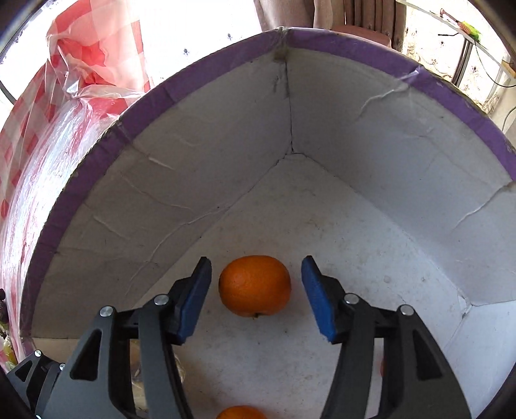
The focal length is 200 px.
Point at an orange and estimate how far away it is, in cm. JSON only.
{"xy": [255, 285], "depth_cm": 10.5}
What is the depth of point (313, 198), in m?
0.157
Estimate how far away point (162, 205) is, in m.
0.114
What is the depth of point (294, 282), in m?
0.136
